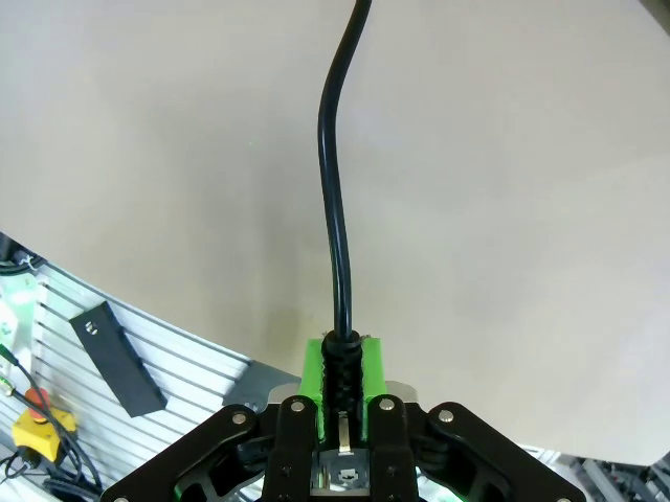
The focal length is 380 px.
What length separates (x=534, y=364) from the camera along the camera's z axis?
26.7cm

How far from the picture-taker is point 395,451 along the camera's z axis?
0.267 feet

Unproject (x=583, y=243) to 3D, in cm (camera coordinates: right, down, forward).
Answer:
(18.4, -1.3, 24.0)

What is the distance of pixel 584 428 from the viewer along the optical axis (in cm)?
30.0

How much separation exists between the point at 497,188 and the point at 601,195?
9.3 centimetres

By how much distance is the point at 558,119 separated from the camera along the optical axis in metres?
0.212

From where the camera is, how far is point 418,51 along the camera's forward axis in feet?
0.644

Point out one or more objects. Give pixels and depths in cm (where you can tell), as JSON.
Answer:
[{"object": "pale table", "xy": [525, 210], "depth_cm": 22.9}, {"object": "cable", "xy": [337, 210]}]

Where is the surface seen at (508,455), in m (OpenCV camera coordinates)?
(0.043, 0.048, 0.079)

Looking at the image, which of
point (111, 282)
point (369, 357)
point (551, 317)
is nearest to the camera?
point (369, 357)

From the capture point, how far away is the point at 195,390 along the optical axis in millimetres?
416

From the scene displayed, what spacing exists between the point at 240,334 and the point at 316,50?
183 millimetres

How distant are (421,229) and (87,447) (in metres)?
0.570

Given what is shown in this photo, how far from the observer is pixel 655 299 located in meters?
0.262

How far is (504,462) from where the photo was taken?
7.7 centimetres

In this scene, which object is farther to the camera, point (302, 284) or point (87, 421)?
point (87, 421)

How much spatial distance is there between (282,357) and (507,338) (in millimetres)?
164

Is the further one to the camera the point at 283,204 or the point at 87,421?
the point at 87,421
